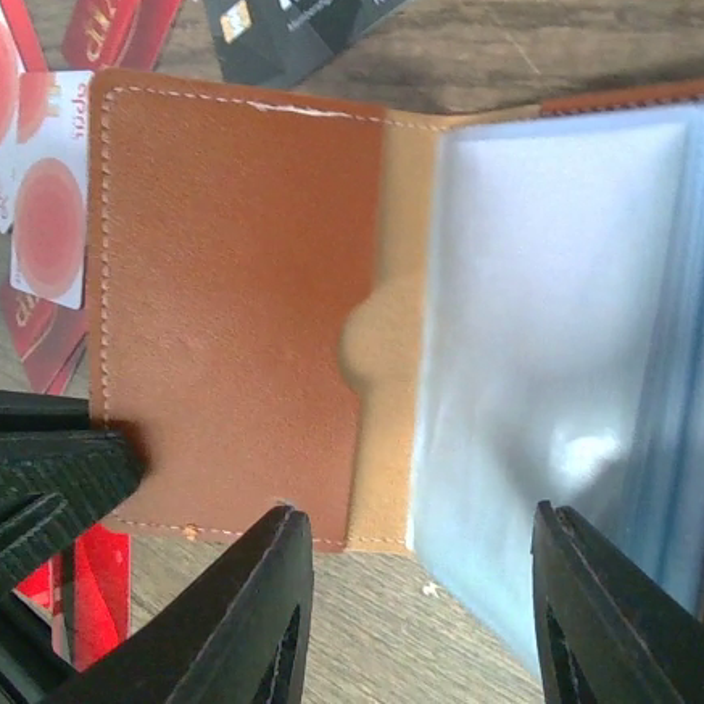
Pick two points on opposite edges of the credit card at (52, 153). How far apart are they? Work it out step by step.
Actual span ≈ 8.5 cm
Edges: (45, 299), (57, 73)
Span in the image = √((57 - 45)² + (299 - 73)²) = 226 px
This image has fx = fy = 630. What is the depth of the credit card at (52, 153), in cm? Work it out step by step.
Distance = focal length × actual span / span in the image = 630 × 8.5 / 226 = 23.7 cm
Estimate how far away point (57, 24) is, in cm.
23.3
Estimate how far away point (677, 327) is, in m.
0.092
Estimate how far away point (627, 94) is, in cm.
11.4
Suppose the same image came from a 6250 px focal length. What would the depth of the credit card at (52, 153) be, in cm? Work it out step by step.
Distance = focal length × actual span / span in the image = 6250 × 8.5 / 226 = 235.1 cm
